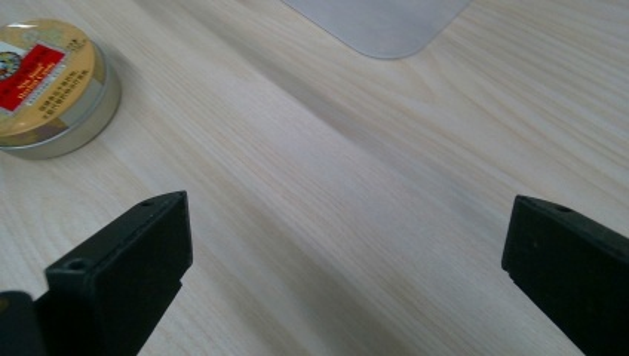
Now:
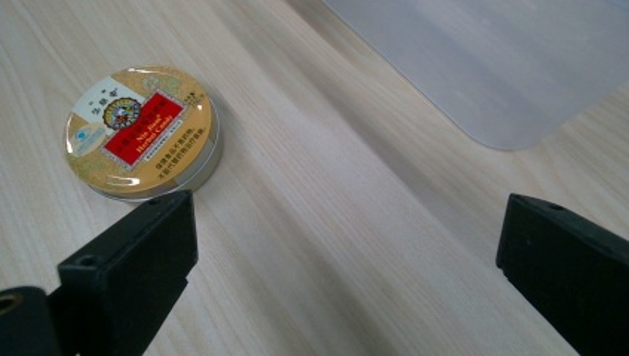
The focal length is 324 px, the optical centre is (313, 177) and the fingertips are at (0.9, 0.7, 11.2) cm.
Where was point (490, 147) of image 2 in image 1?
[379, 58]
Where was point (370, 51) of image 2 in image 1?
out of view
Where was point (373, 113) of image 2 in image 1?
[266, 45]
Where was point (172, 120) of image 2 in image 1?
[55, 66]
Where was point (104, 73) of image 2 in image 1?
out of view
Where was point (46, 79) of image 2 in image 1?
out of view
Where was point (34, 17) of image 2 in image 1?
out of view
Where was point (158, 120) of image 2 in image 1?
[39, 68]
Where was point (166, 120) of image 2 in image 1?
[49, 67]
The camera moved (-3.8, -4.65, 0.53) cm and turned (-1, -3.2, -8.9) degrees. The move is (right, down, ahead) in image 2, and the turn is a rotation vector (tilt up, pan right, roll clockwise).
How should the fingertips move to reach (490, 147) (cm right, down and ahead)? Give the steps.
Same point in image 1: (379, 58)
Lens distortion: small
Without the rotation = (379, 58) rotated by (1, 3.2, 8.9) degrees = (417, 63)
Parallax in y = 63 - 147 = -84 px
Pixels from centre = 63 - 177 = -114 px
Depth = (focal length · move down - pixels from centre · move ahead) / parallax = (324 · (-4.65) - (-114) · 0.53) / (-84) = (-1506.6 - (-60.42)) / (-84) = -1446.18 / (-84) = 17.2 cm
Right of the camera = (x - centre x) · depth / focal length = (490 - 313) · 17.2 / 324 = 9.4 cm
Down from the camera = (y - centre y) · depth / focal length = (147 - 177) · 17.2 / 324 = -1.6 cm
Offset = (right, down, depth) - fingertips = (9.4, -1.6, 17.2) - (0.9, 0.7, 11.2) = (8.5, -2.3, 6.0) cm
Between the fingers? no
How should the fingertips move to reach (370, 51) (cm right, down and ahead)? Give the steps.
Same point in image 1: out of view, so can't triangulate
Depth ≈ 19.6 cm
Right of the camera = (x - centre x) · depth / focal length = (370 - 313) · 19.6 / 324 = 3.4 cm
Down from the camera = (y - centre y) · depth / focal length = (51 - 177) · 19.6 / 324 = -7.6 cm
Offset = (right, down, depth) - fingertips = (3.4, -7.6, 19.6) - (0.9, 0.7, 11.2) = (2.5, -8.3, 8.4) cm
Between the fingers? no
